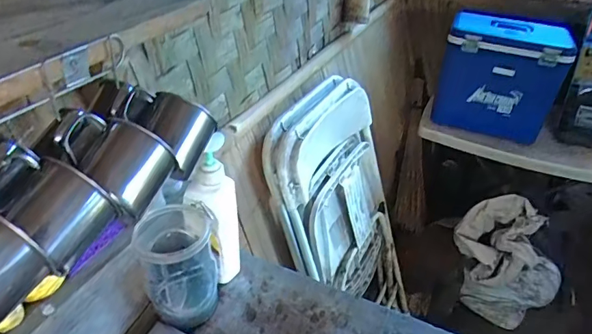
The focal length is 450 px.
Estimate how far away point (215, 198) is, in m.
0.627
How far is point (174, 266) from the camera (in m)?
0.583
